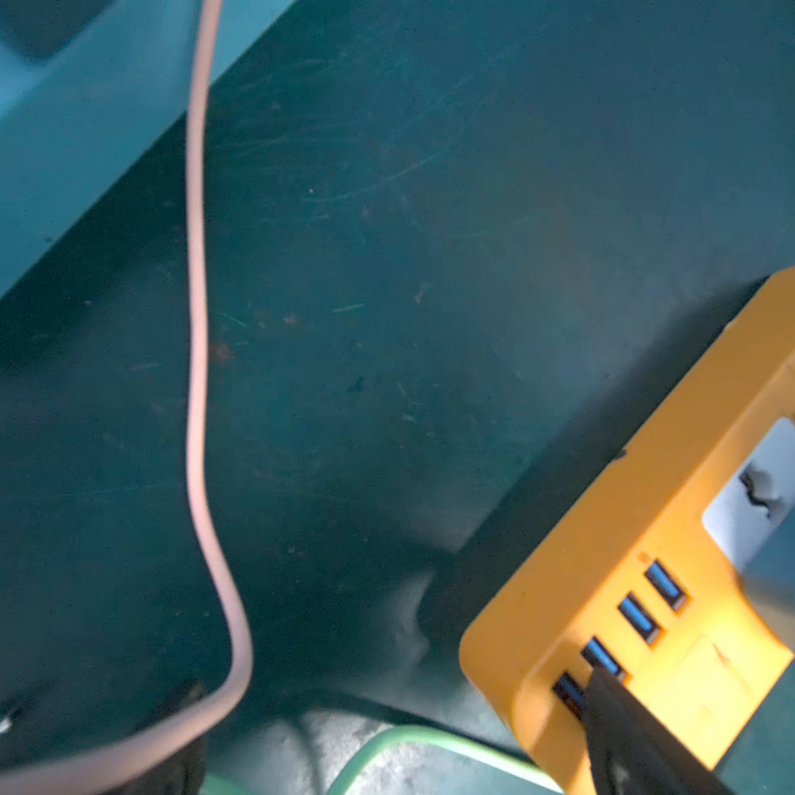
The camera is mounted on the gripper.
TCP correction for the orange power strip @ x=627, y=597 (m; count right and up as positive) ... (+0.05, +0.01)
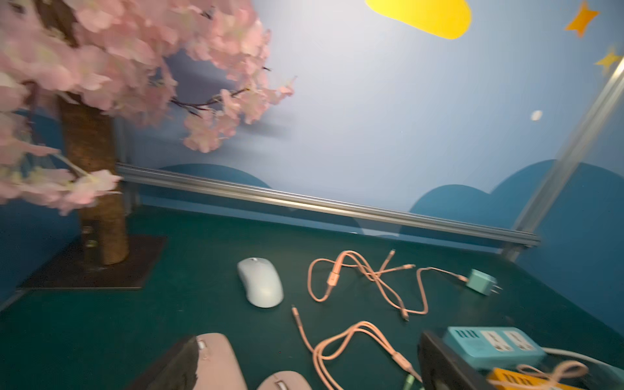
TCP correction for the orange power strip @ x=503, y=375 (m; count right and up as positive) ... (+0.26, -0.22)
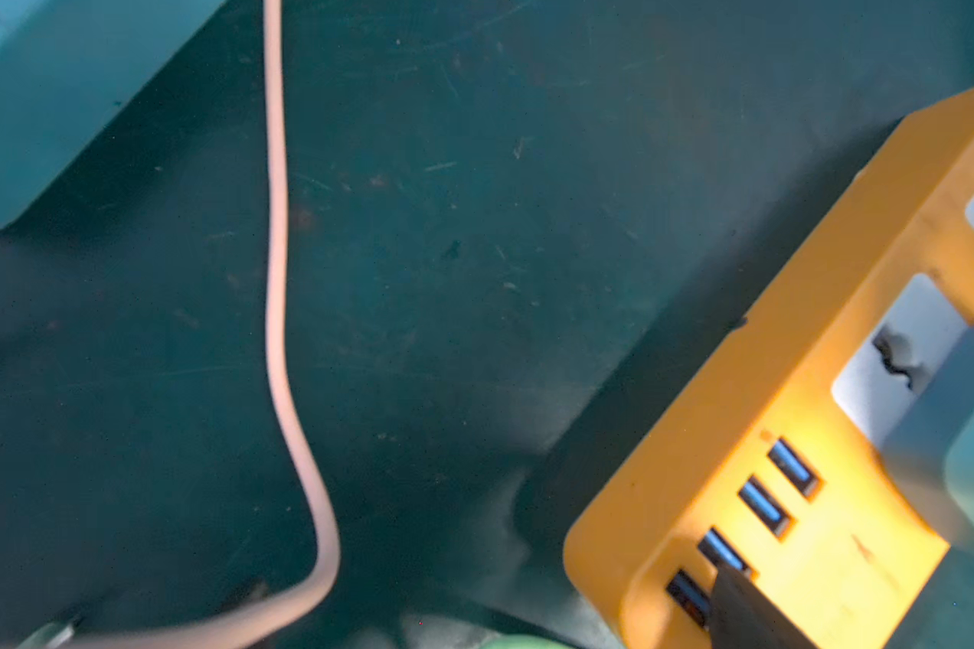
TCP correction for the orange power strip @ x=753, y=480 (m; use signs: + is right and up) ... (+0.05, +0.01)
